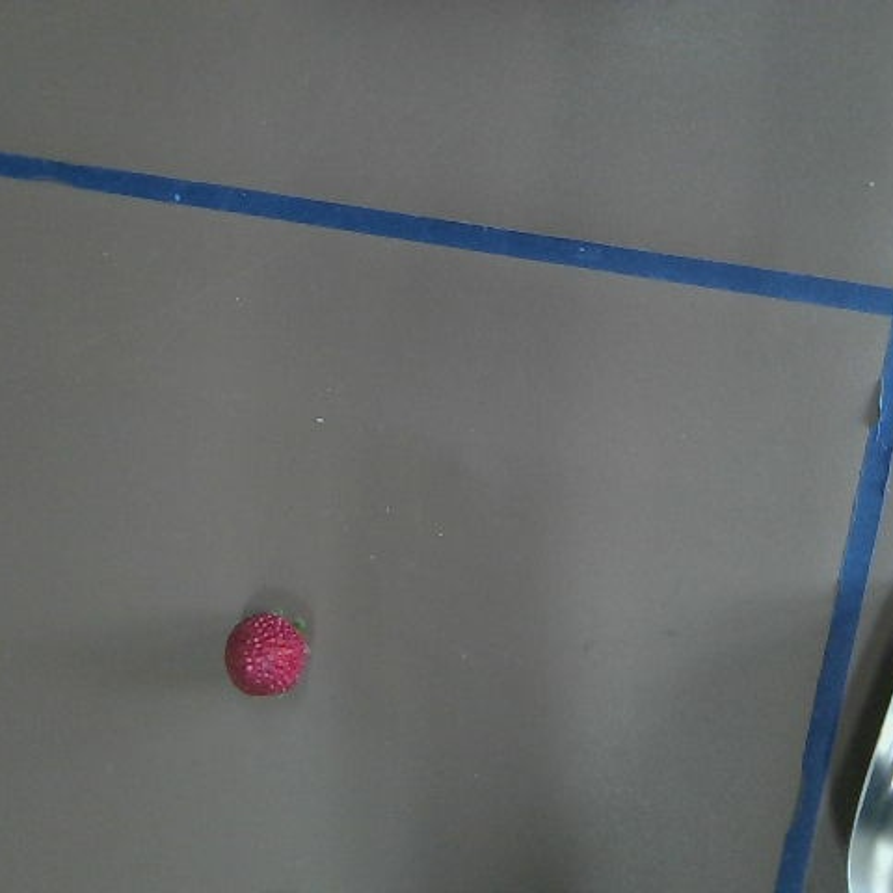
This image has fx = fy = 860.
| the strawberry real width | 3.1 cm. |
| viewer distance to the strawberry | 32.6 cm. |
